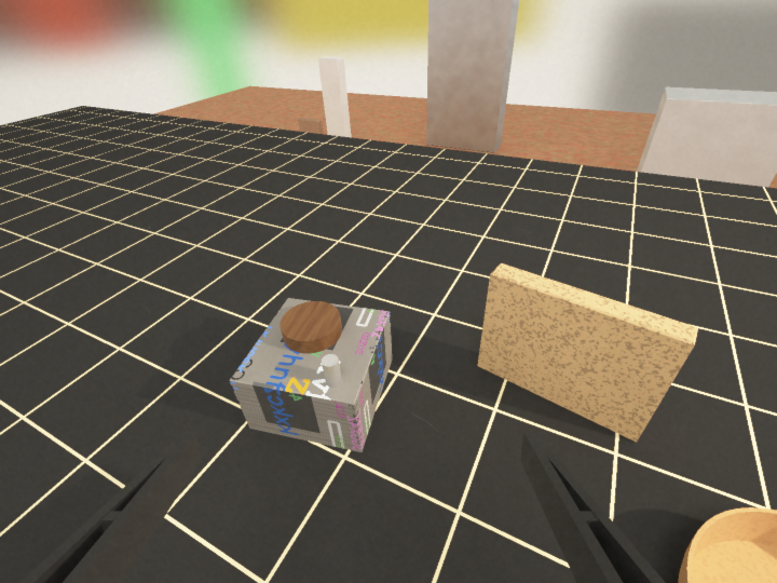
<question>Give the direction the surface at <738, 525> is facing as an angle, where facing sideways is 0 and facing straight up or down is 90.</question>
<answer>10 deg</answer>
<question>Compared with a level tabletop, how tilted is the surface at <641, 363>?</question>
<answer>90 deg</answer>
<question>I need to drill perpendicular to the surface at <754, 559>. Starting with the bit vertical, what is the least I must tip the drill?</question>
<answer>0 deg</answer>
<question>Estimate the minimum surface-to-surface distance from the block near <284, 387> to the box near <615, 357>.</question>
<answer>5.0 cm</answer>
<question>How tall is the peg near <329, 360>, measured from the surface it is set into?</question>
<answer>1.4 cm</answer>
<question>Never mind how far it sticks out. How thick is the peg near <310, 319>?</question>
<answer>3.0 cm</answer>
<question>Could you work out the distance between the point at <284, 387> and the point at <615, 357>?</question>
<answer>14.6 cm</answer>
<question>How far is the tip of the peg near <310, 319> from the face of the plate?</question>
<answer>0.8 cm</answer>
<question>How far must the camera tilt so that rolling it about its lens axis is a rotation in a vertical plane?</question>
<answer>38 deg</answer>
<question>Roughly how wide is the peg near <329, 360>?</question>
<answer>0.7 cm</answer>
